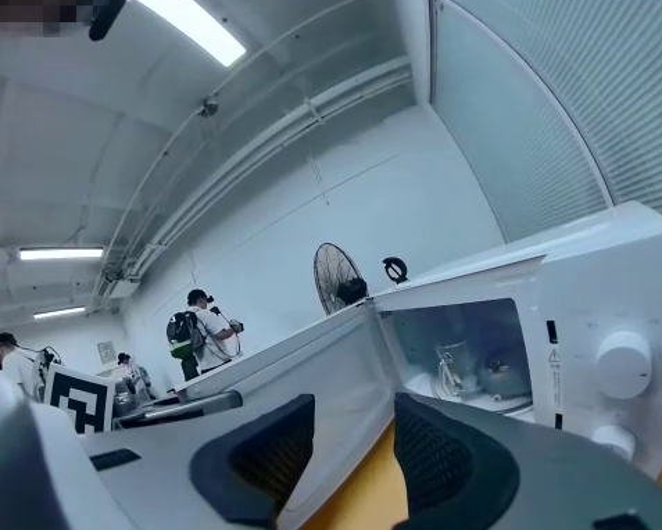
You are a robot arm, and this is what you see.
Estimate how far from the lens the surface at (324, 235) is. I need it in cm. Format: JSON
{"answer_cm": 223.4}
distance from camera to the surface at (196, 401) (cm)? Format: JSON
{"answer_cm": 16.5}
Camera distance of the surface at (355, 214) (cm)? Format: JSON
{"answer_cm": 209.1}
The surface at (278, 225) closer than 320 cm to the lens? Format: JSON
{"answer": true}
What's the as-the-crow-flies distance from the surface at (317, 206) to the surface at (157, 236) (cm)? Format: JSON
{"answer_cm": 241.7}
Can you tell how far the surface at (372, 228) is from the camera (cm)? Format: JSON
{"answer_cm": 200.7}
